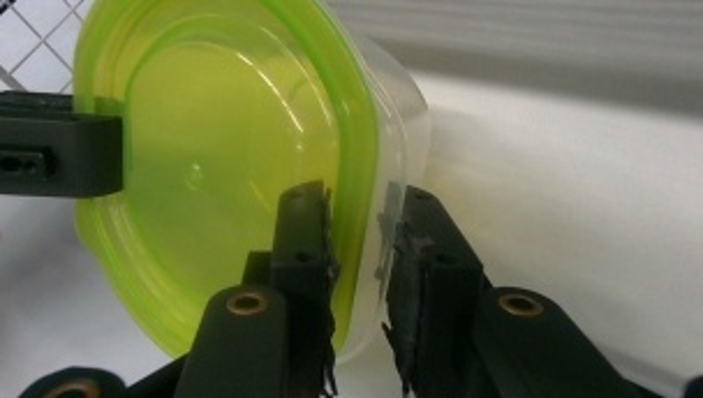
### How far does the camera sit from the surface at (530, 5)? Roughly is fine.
Approximately 209 millimeters

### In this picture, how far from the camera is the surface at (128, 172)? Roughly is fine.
Approximately 157 millimeters

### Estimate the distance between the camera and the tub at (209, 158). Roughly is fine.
Approximately 137 millimeters

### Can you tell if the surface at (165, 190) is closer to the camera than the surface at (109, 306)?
Yes

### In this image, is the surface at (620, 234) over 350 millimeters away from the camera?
No

